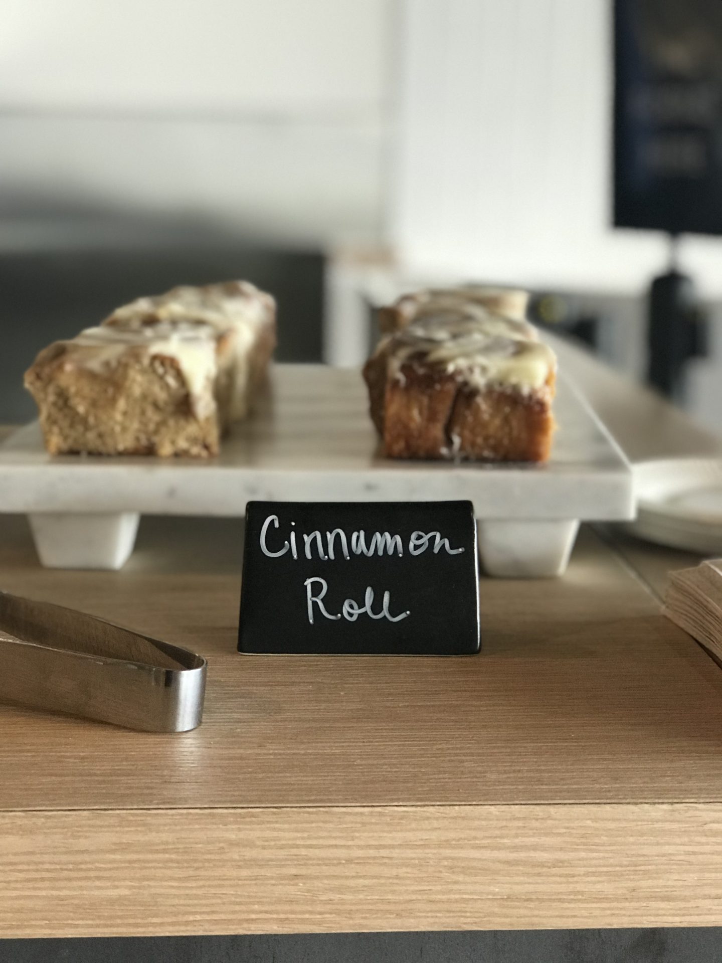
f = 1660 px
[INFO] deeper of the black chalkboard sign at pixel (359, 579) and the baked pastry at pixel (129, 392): the baked pastry
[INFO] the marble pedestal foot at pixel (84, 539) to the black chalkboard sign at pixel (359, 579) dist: 0.150 metres
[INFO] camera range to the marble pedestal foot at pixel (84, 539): 0.701 metres
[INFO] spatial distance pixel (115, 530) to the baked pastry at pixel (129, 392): 0.060 metres
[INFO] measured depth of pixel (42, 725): 0.564 metres
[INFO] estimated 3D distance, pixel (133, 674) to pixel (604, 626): 0.197 metres
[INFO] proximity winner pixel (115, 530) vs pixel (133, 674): pixel (133, 674)
